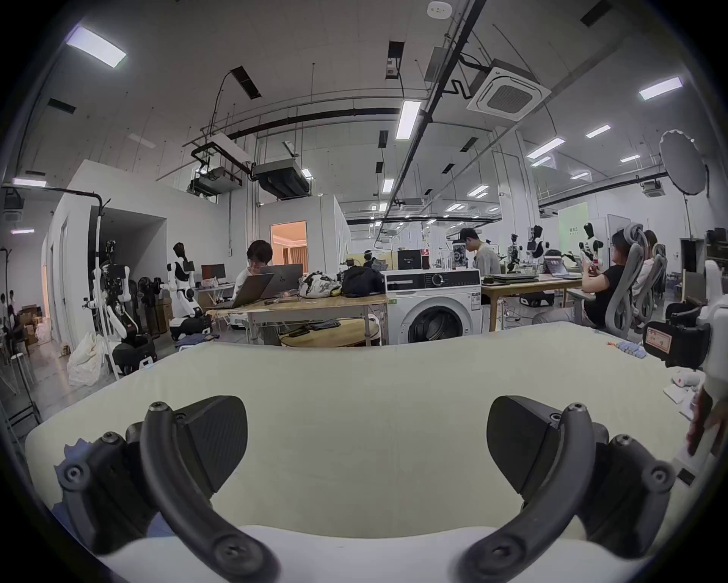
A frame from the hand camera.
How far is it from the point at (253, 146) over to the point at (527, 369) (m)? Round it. 6.8
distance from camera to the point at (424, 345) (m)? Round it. 0.9
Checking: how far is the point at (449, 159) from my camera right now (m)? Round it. 7.1
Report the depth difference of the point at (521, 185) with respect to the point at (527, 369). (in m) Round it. 4.4
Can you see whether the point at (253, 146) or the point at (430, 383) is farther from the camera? point at (253, 146)
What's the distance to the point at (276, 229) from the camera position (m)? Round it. 6.1
